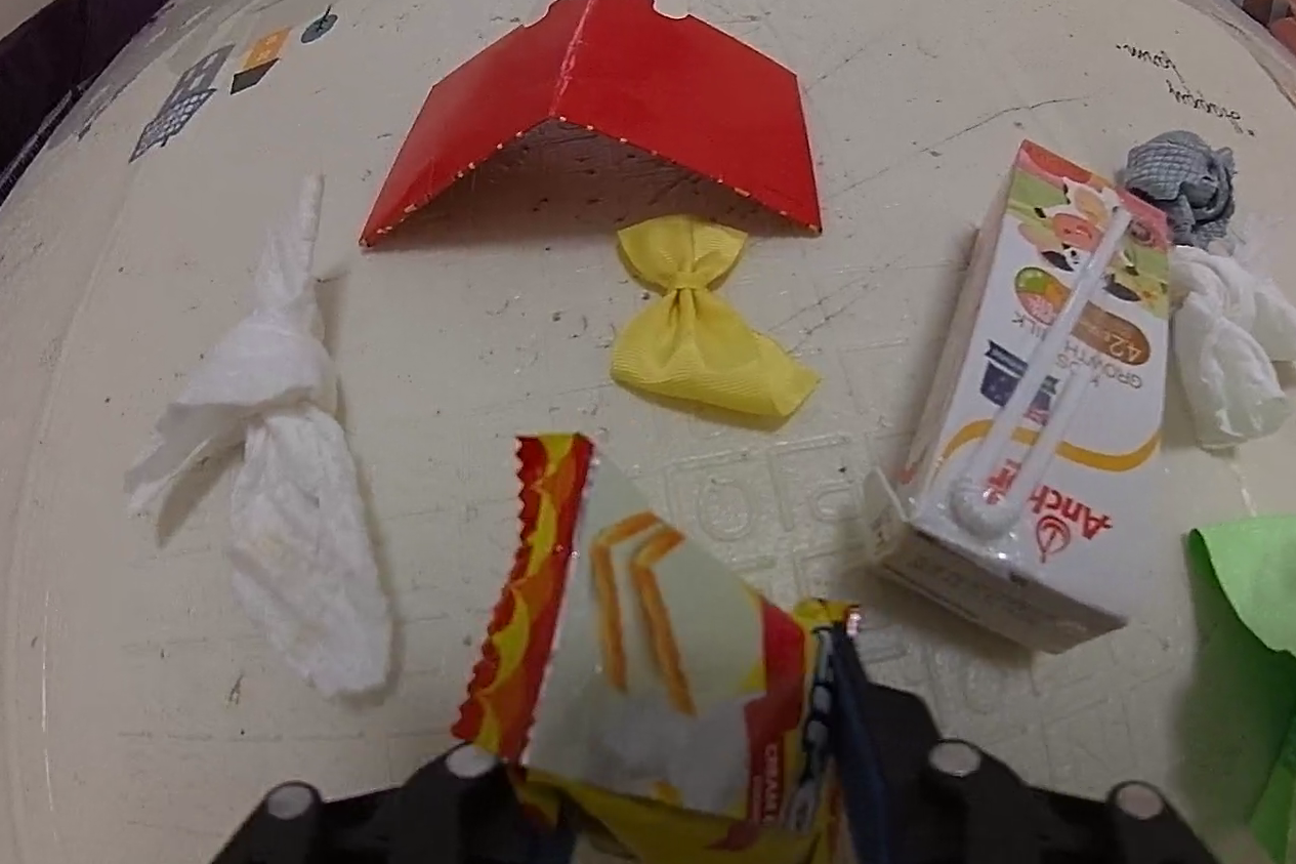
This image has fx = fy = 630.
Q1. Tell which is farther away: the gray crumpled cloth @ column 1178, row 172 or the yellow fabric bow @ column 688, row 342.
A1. gray crumpled cloth

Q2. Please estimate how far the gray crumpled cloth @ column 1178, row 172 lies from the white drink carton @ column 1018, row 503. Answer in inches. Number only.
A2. 7.4

